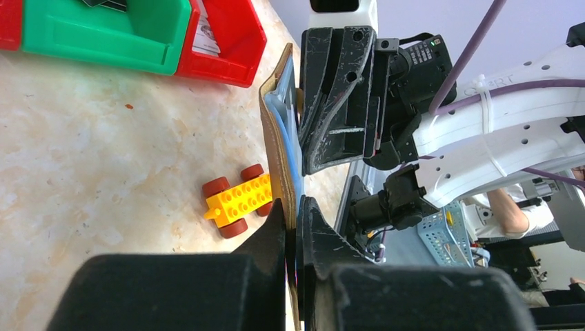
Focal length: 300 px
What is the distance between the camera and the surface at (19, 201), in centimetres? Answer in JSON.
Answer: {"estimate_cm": 19.4}
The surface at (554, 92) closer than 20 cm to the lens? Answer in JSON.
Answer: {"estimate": false}
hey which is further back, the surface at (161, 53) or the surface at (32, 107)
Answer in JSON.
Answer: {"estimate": "surface at (161, 53)"}
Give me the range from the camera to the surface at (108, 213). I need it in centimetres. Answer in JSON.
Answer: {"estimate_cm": 23.5}
